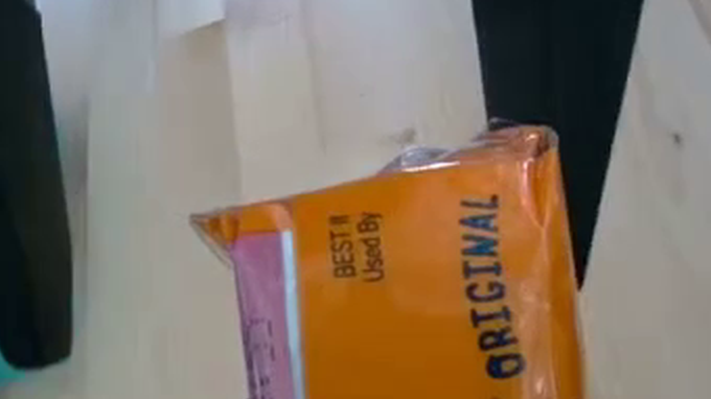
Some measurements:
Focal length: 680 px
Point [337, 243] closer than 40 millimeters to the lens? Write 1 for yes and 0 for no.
0
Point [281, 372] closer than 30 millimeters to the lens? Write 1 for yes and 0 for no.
0
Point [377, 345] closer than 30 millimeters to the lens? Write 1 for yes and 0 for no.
0
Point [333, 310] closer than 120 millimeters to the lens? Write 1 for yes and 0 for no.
1
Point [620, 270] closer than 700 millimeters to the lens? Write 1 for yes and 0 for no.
1
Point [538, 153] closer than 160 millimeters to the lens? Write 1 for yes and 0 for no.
1
